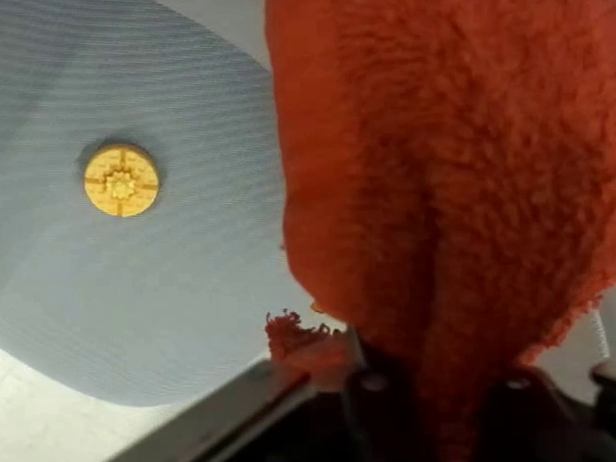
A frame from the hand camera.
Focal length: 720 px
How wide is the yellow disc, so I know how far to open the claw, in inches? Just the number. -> 2.8
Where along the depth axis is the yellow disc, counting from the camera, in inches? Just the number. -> 27.2
